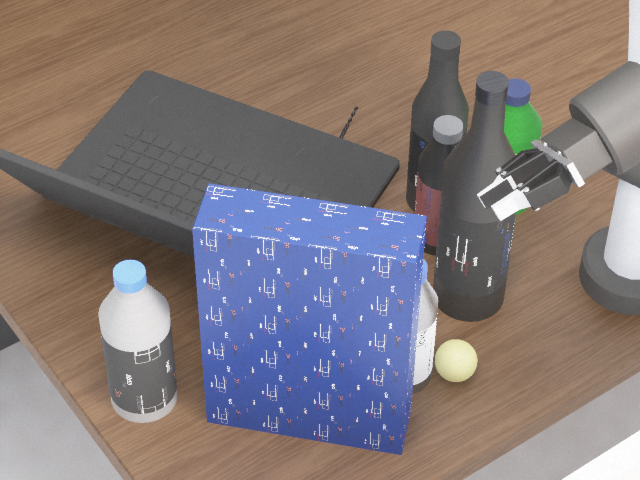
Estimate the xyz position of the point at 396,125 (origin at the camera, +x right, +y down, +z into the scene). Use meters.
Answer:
(0.090, -0.134, 1.875)

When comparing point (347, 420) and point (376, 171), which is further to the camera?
point (376, 171)

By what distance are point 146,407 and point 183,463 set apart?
0.07 m

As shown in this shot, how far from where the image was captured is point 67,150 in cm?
184.3

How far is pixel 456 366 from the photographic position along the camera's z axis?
1.59 meters

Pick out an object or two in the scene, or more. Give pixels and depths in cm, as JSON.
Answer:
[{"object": "box", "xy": [308, 316], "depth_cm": 143.2}, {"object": "laptop", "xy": [191, 151], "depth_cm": 182.5}]

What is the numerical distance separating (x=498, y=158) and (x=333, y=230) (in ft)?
0.74

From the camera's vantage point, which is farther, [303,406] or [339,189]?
[339,189]

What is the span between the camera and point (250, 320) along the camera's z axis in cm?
145.3

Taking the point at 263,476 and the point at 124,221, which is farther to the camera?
the point at 124,221

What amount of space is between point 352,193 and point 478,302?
0.710 feet

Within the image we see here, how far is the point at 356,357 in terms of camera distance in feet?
4.79

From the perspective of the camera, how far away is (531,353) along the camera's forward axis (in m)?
1.65

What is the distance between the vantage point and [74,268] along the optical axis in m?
1.72

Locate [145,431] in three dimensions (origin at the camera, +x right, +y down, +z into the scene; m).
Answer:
(-0.172, 0.188, 1.576)

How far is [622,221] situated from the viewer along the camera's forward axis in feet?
5.32

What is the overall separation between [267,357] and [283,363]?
16mm

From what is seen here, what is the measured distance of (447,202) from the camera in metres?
1.57
